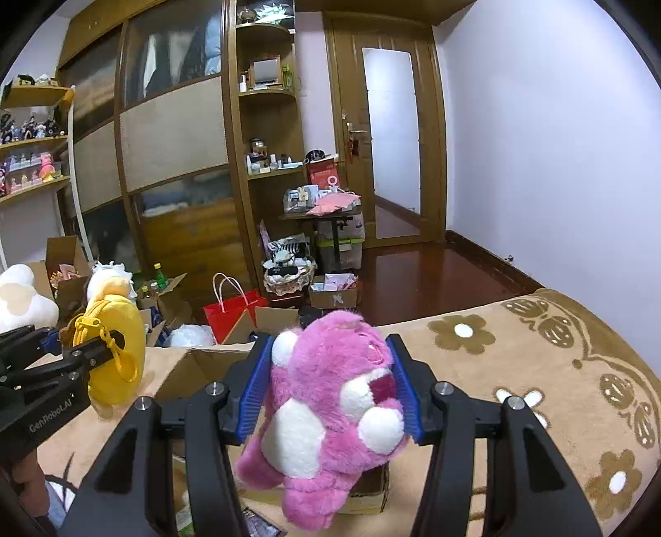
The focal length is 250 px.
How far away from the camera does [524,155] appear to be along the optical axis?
1032 millimetres

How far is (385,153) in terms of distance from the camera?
176.0cm

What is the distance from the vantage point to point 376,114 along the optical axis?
161.6 cm

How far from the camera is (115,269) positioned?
728 millimetres

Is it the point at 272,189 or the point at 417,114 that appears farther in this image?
the point at 417,114

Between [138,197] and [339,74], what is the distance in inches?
61.13

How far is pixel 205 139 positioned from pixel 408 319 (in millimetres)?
1338

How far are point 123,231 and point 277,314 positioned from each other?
4.054ft

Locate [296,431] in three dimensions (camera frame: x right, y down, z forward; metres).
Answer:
(-0.014, 0.067, 0.093)

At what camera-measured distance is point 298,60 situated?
131.7 centimetres

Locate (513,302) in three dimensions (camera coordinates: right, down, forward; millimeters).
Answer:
(390, 60, 436)

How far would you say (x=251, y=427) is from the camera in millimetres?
70

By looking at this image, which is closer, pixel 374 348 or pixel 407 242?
pixel 374 348

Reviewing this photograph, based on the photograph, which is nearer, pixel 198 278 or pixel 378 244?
pixel 198 278

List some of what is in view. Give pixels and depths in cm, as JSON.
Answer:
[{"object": "box", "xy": [190, 368], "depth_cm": 27.2}, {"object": "pink plush bear", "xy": [331, 413], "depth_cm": 9.0}, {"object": "tan flowered blanket", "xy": [537, 372], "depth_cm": 27.0}]

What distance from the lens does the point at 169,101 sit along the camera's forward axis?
869mm

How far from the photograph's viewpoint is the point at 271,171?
1157 mm

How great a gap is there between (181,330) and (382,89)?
2001 mm
